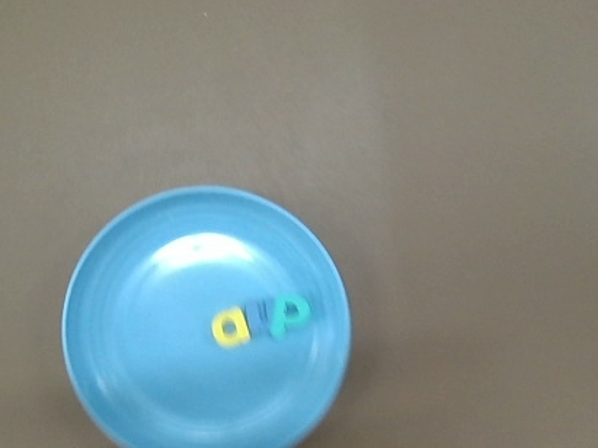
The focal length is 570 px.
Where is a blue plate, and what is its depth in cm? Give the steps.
Pixel: (207, 320)
Endpoints: (63, 330), (349, 330)
Size in the image = 349 - 63 = 286 px
Actual size ~ 19.7 cm
Distance = focal length * actual size / size in the image = 570 * 19.7 / 286 = 39.3 cm
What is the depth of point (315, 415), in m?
0.395
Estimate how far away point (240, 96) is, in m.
0.403
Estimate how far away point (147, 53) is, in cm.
39.7
